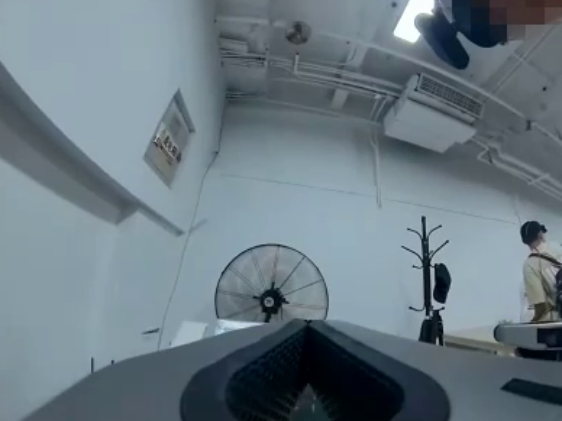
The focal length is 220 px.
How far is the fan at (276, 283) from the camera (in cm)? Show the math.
Actual size ≈ 73.4 cm
Edges: (217, 283), (325, 283)
Size in pixels = 325 - 217 = 108 px
Distance from the camera = focal length * actual size / size in pixels = 220 * 73.4 / 108 = 149.5 cm
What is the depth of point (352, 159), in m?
2.37
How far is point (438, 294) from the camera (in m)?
1.44
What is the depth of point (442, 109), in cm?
193.5
